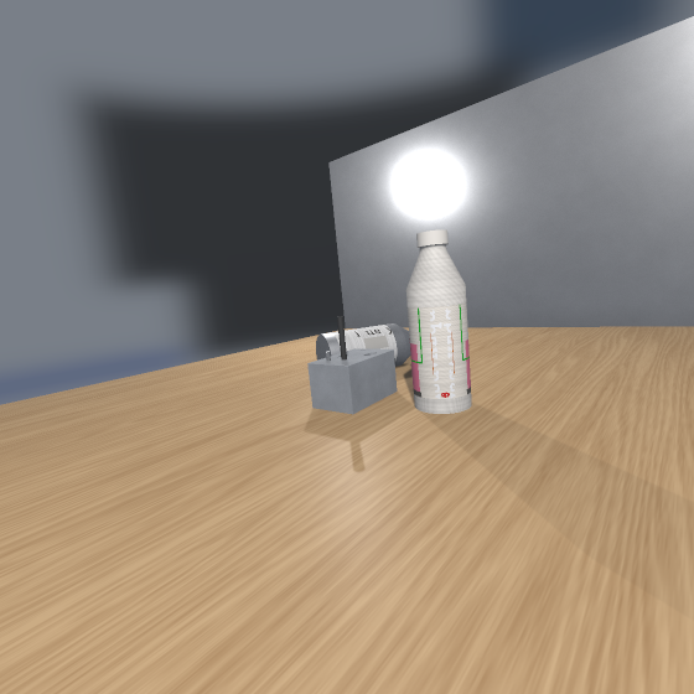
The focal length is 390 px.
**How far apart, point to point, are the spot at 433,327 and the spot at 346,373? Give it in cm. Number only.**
9.9

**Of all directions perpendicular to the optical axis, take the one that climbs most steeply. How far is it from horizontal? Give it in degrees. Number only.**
81

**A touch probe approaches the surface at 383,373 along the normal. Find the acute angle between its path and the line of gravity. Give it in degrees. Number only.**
90

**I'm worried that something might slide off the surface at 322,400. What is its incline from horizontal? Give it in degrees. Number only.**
90

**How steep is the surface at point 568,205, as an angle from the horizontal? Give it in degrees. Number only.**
90

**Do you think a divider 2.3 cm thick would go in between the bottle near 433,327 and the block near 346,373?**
Yes

